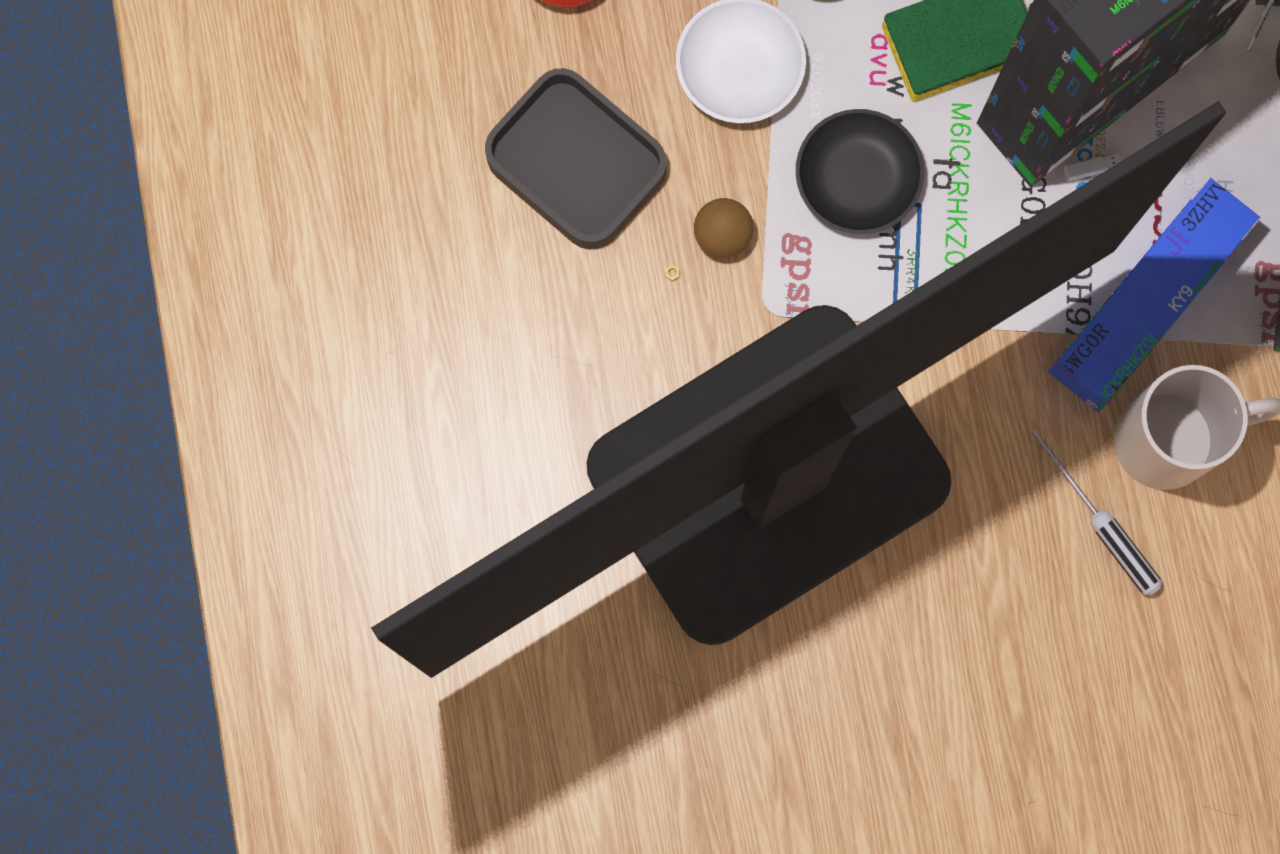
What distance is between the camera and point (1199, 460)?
1781 mm

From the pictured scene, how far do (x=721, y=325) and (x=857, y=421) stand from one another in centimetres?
12.0

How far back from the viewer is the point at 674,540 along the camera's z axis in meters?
1.764

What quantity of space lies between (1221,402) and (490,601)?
56.1 centimetres

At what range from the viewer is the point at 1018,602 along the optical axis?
5.804ft

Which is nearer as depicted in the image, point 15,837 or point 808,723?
point 808,723

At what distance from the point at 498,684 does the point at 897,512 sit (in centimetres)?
30.4

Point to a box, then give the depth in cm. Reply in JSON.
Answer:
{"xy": [1154, 295], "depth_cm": 176.0}

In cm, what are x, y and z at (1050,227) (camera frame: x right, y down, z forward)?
(22.8, -11.1, 140.0)

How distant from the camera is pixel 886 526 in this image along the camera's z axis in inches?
69.49

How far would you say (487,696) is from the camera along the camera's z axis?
1759 millimetres

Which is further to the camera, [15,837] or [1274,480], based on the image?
[15,837]

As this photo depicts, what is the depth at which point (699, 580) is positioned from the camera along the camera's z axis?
5.772 ft

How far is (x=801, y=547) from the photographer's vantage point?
1.763m

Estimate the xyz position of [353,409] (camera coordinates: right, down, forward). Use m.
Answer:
(-0.204, -0.012, 1.792)

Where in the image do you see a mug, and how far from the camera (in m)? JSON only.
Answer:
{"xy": [1185, 426], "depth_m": 1.785}

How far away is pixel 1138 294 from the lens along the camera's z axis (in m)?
1.760

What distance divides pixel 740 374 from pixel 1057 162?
273mm
